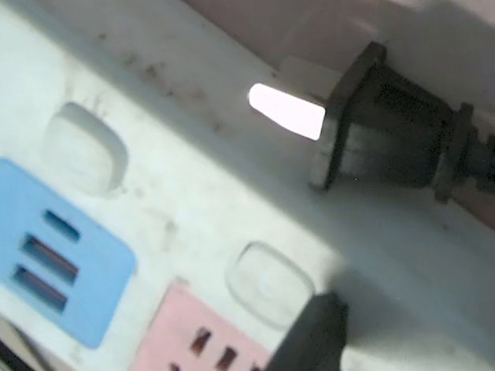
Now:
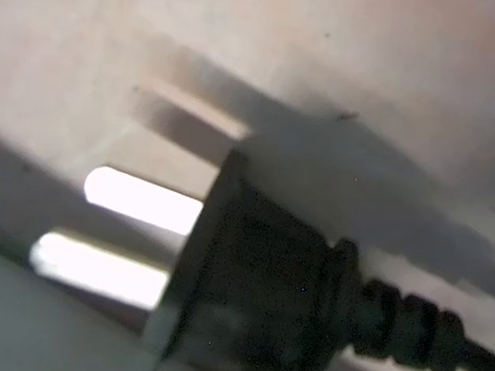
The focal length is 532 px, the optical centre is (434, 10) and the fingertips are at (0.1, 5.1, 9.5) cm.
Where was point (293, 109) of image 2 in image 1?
out of view
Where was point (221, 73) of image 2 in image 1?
out of view
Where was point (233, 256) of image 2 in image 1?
[375, 102]
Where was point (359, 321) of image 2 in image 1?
[474, 161]
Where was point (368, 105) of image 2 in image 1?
out of view
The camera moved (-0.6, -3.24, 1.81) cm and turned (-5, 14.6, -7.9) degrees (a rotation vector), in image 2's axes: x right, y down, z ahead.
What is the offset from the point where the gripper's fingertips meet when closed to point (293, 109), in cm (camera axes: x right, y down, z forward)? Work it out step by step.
Same point in image 1: out of view, so can't triangulate
Depth by eye ≈ 8.5 cm
Right of the camera = (x - centre x) · depth / focal length = (293 - 434) · 8.5 / 532 = -2.3 cm
Down from the camera = (y - centre y) · depth / focal length = (109 - 10) · 8.5 / 532 = 1.6 cm
Offset = (right, down, depth) - fingertips = (-2.3, 1.6, 8.5) - (0.1, 5.1, 9.5) = (-2.4, -3.5, -1.0) cm
Would closing now pinch that exact spot? no
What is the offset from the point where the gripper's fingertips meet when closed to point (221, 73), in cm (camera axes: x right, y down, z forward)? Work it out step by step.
Same point in image 1: out of view, so can't triangulate
Depth by eye ≈ 8.3 cm
Right of the camera = (x - centre x) · depth / focal length = (221 - 434) · 8.3 / 532 = -3.3 cm
Down from the camera = (y - centre y) · depth / focal length = (73 - 10) · 8.3 / 532 = 1.0 cm
Offset = (right, down, depth) - fingertips = (-3.3, 1.0, 8.3) - (0.1, 5.1, 9.5) = (-3.4, -4.1, -1.2) cm
Would closing now pinch that exact spot? no
